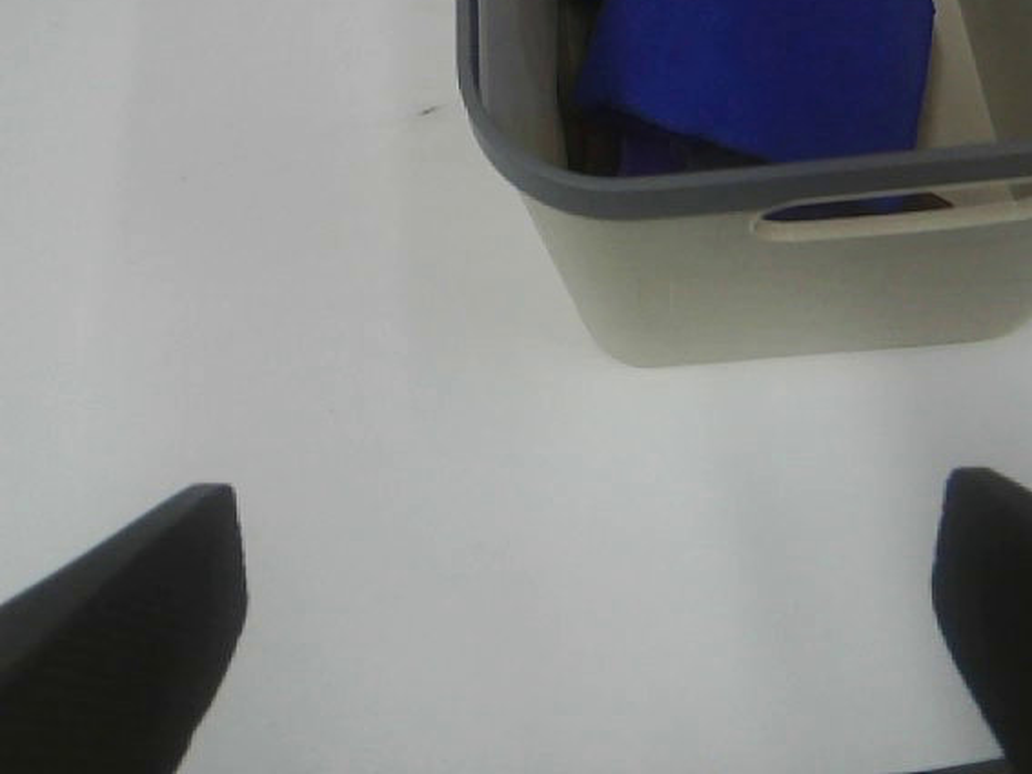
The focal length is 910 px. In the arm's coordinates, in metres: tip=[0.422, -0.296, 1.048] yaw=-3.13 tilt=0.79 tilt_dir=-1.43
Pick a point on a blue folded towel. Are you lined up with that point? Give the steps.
Blue folded towel: pixel (756, 19)
Going straight down, the gripper lands at: (649, 656)
Gap right in the image ≈ 0.059 m
Gap up in the image ≈ 0.268 m
Image right, in the arm's axes = (cos(yaw), sin(yaw)) = (cos(-3.13), sin(-3.13)) = (-1.000, -0.012)
Image up, in the arm's axes = (-sin(yaw), cos(yaw)) = (0.012, -1.000)
Move = gap right · image right + gap up · image up = 0.059 · (-1.000, -0.012) + 0.268 · (0.012, -1.000) = (-0.056, -0.269) m
Target = tip + move = (0.422, -0.296) + (-0.056, -0.269) = (0.366, -0.565) m
Length of the move = √((-0.056)² + (-0.269)²) = 0.275 m
Lined up (within 0.02 m)? 0.275 ≥ 0.02, so no
